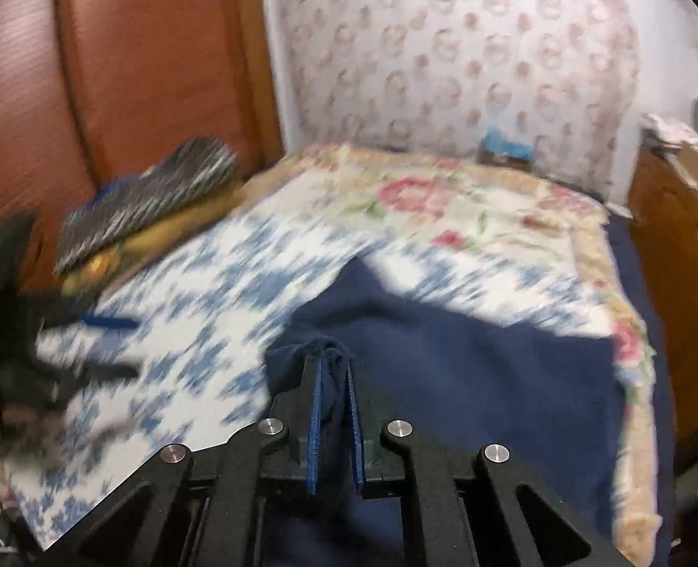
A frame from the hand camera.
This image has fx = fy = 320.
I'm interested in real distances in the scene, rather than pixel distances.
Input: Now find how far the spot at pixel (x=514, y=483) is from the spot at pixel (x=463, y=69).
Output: ~203.6 cm
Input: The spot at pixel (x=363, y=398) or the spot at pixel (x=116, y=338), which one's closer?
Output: Looks like the spot at pixel (x=363, y=398).
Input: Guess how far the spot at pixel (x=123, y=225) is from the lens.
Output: Around 32.8 cm.
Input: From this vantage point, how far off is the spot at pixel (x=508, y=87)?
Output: Depth: 142.3 cm.
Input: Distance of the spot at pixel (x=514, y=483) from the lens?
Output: Depth: 5.6 cm.
